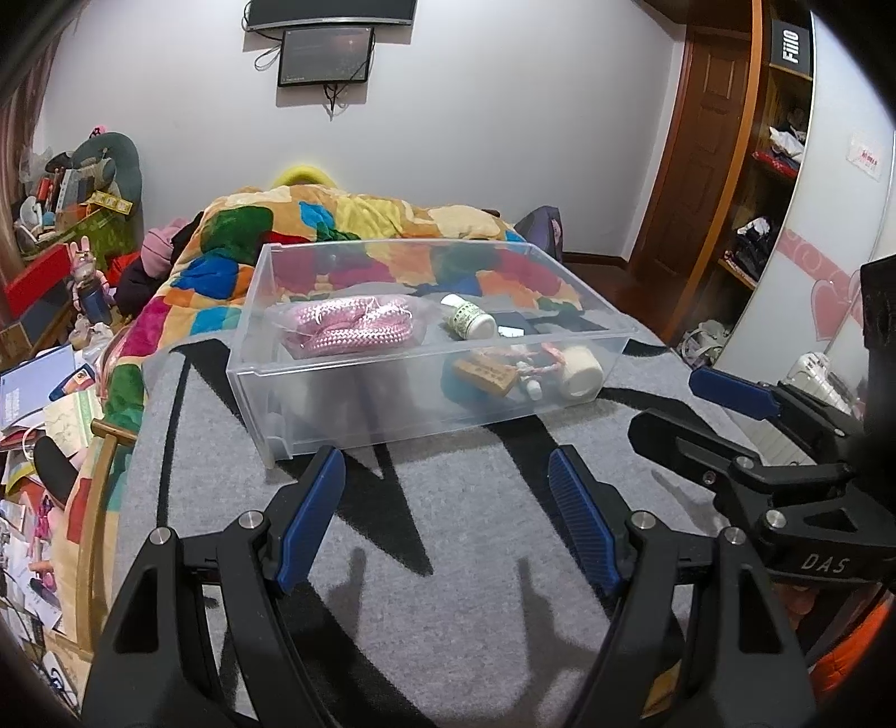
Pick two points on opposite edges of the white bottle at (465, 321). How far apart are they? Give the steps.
Physical size: about 2.9 cm
Endpoints: (457, 334), (476, 306)
Apparent size = sqrt((476 - 457)^2 + (334 - 306)^2) = 34 px
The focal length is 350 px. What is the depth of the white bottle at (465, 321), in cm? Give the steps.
Depth = focal length * physical size / apparent size = 350 * 2.9 / 34 = 29.9 cm
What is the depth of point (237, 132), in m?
1.070
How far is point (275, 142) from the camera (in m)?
1.184
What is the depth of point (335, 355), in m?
0.152
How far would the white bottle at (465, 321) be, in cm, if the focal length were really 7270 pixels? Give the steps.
Depth = focal length * physical size / apparent size = 7270 * 2.9 / 34 = 620.1 cm
